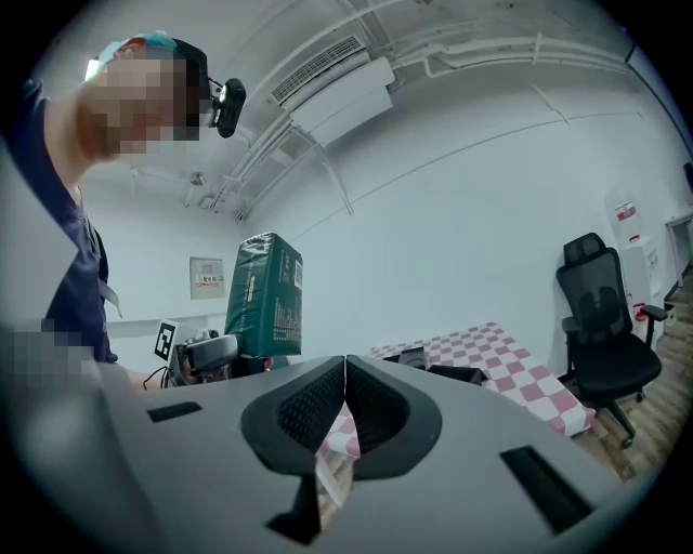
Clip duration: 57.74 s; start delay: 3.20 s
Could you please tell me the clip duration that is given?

57.74 s

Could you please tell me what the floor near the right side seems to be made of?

Wood or wood-look planks

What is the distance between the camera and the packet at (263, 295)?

183 millimetres, roughly.

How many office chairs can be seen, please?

One

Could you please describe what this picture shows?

A fisheye view from a gripper shows a person wearing head-mounted gear beside a green package, with a checkered tablecloth and a black office chair in a white-walled room.

